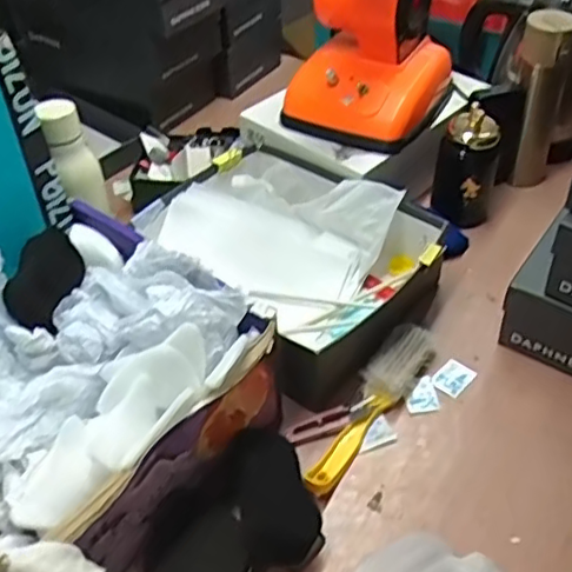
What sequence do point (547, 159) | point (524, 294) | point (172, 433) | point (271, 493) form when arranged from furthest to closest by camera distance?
point (547, 159) > point (524, 294) > point (271, 493) > point (172, 433)

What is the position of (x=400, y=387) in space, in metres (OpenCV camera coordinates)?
(0.120, 0.106, 0.745)

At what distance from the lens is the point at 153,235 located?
873 mm

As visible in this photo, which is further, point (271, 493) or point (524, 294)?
point (524, 294)

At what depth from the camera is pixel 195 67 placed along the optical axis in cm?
109.4

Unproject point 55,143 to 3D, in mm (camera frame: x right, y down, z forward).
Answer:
(-246, -153, 774)

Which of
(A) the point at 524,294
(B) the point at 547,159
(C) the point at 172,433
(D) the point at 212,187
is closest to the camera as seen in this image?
(C) the point at 172,433

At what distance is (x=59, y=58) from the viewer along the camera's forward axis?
1.141 meters

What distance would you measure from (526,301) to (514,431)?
136 millimetres

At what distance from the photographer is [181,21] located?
982 mm

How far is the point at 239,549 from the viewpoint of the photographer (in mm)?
626

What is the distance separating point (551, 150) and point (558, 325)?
0.399 meters

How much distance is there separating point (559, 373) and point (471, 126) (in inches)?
12.38

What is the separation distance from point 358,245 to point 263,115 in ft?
0.755

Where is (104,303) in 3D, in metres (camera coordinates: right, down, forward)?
(-0.162, 0.015, 0.645)

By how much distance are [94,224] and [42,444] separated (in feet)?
0.872

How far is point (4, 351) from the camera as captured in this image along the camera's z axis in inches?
25.01

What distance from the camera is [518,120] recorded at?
3.107 feet

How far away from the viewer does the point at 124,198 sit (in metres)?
1.012

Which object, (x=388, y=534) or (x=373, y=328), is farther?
(x=373, y=328)

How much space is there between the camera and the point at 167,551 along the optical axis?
0.616 meters

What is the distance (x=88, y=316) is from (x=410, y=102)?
19.31 inches
